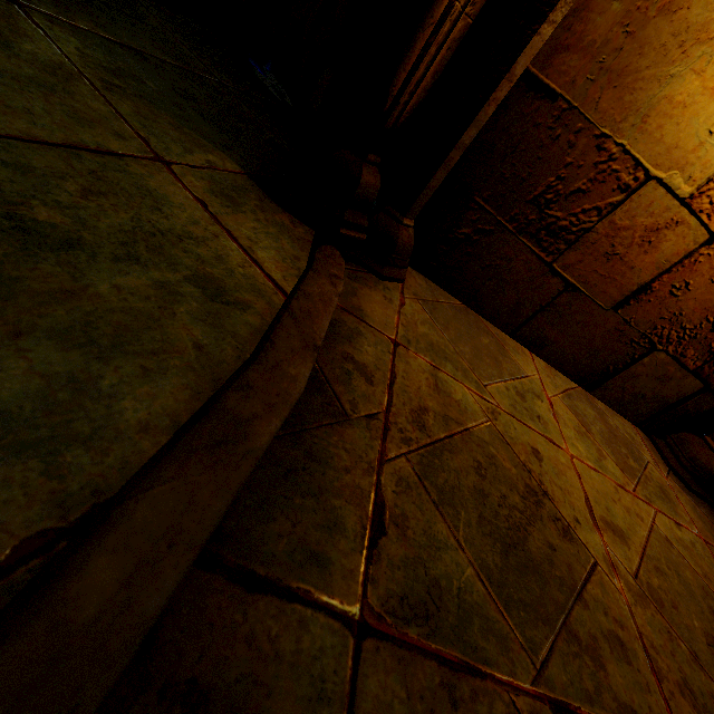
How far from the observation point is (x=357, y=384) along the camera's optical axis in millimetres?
1297

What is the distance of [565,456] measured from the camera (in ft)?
6.04

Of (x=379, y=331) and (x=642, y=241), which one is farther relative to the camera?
(x=642, y=241)

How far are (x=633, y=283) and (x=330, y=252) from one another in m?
1.94

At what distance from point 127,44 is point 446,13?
180cm

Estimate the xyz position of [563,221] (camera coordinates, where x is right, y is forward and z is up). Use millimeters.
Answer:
(1210, 2088, 793)

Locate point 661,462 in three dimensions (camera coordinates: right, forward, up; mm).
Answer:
(2254, 2646, -782)

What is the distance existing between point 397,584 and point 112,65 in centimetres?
250

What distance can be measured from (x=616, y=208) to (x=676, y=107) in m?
0.47

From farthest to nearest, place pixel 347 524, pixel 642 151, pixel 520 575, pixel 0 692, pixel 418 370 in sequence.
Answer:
pixel 642 151
pixel 418 370
pixel 520 575
pixel 347 524
pixel 0 692

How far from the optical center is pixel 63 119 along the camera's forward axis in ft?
4.06

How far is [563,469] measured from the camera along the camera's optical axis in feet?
5.73

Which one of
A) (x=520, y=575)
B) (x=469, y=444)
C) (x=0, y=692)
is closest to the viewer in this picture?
(x=0, y=692)

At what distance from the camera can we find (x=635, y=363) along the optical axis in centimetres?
255

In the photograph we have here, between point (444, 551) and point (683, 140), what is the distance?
2.28 meters

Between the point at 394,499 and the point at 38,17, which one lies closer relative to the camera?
the point at 394,499

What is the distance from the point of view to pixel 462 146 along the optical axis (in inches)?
68.1

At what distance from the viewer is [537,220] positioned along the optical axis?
211 centimetres

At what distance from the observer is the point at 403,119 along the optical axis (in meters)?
1.69

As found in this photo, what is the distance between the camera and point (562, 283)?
90.7 inches

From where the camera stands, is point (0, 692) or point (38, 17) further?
point (38, 17)

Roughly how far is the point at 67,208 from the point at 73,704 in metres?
1.11

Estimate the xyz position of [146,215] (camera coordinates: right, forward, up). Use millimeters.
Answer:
(-681, 1155, 457)
